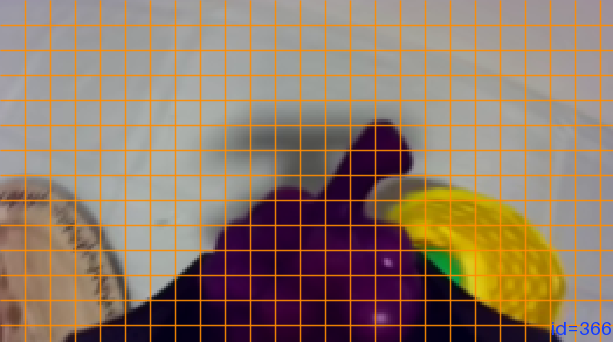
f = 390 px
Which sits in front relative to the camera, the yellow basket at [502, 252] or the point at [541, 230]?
the yellow basket at [502, 252]

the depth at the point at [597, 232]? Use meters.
about 0.358 meters

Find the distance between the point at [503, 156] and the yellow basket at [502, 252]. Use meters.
about 0.113 meters

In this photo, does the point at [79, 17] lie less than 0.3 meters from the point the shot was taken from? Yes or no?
no

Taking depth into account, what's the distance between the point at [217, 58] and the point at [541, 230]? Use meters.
about 0.387 meters

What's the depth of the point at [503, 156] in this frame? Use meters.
about 0.371 meters

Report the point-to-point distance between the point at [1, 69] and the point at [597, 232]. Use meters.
about 0.763 meters

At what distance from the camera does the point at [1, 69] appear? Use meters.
about 0.377 meters

